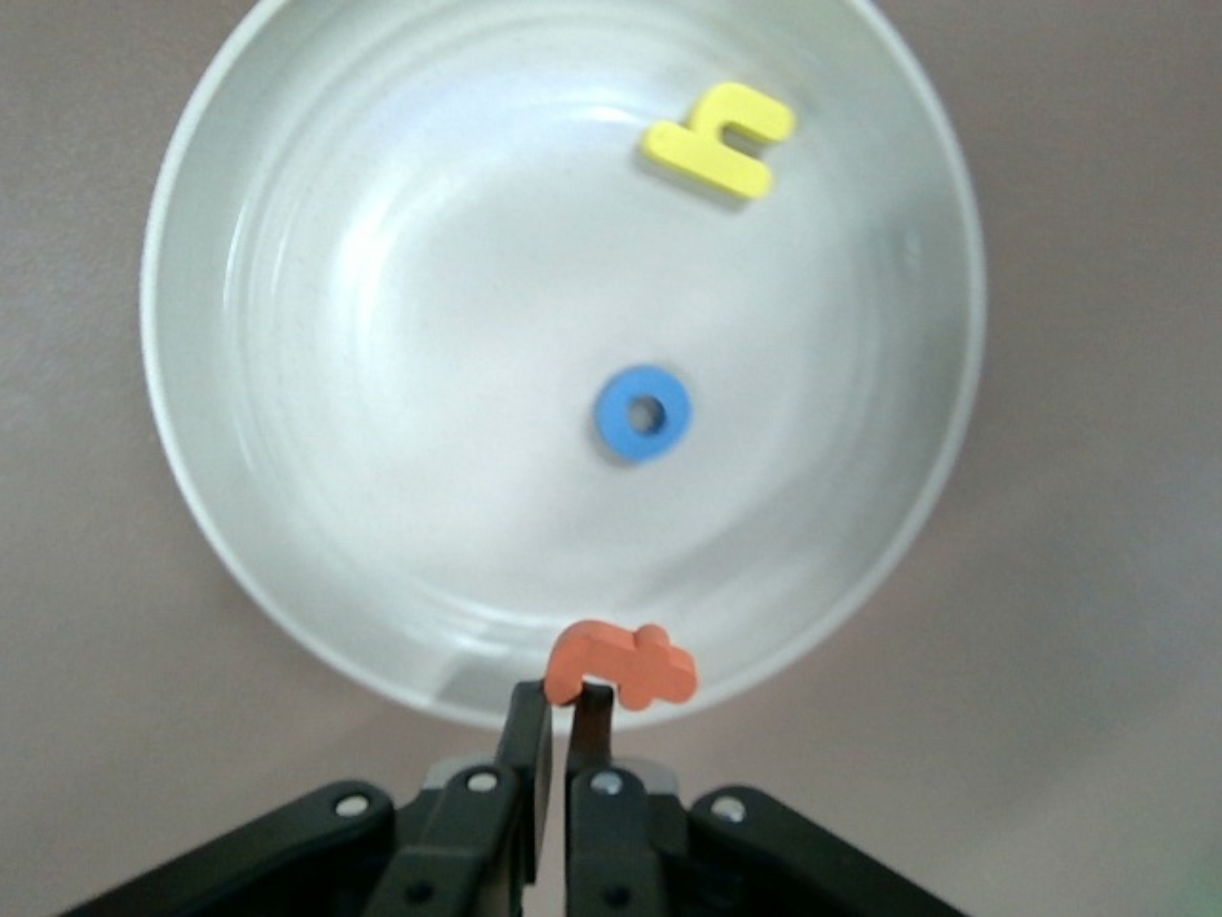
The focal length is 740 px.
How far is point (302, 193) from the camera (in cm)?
16.9
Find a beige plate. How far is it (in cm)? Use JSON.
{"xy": [249, 574], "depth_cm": 17.1}
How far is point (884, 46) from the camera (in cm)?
16.7
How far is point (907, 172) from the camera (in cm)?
18.5
